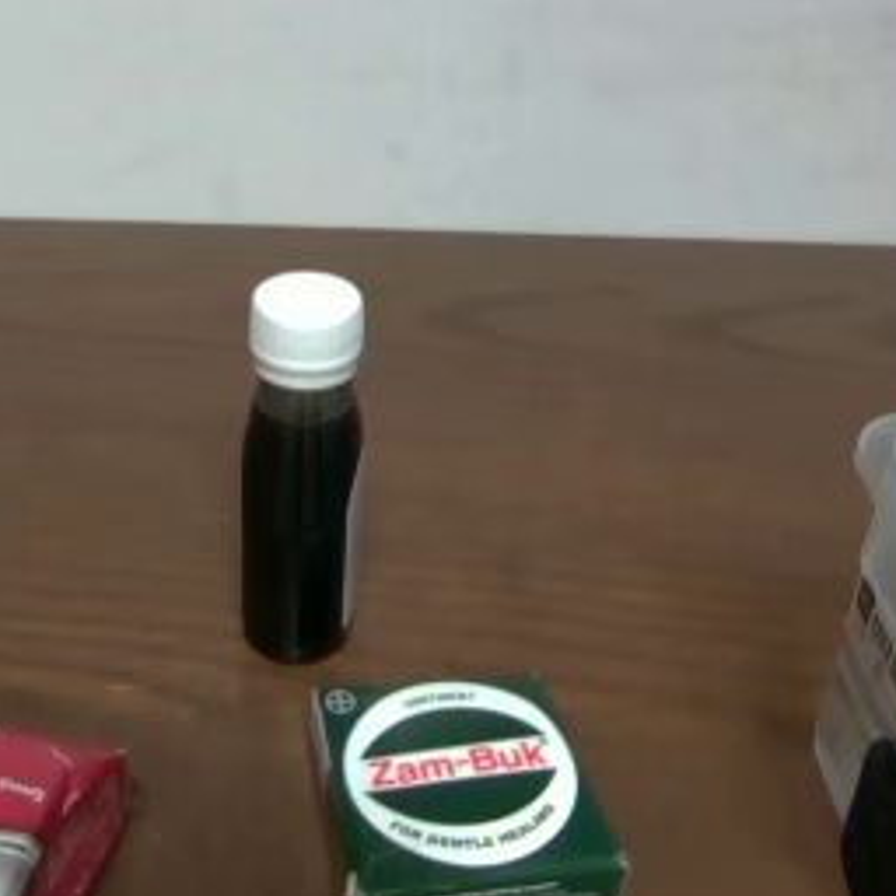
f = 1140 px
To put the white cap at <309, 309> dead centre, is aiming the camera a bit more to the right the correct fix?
no
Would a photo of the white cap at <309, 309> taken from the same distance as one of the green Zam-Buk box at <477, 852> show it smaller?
yes
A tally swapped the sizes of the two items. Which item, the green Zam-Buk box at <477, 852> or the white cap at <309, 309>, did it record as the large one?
the white cap
